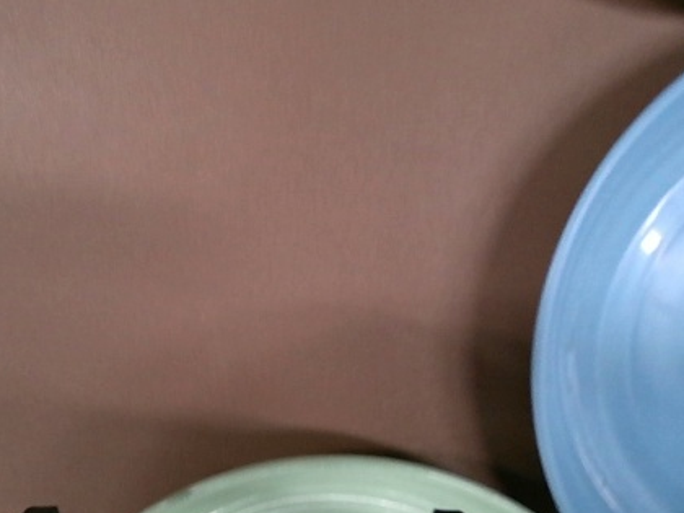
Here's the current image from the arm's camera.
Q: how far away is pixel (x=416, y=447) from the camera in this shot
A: ~20.4cm
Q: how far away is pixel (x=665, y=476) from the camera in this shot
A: ~20.2cm
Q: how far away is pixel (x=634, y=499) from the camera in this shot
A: ~19.7cm
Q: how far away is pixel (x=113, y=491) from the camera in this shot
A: ~19.8cm
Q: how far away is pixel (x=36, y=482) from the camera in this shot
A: ~19.6cm
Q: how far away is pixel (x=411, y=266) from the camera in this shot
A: ~20.1cm
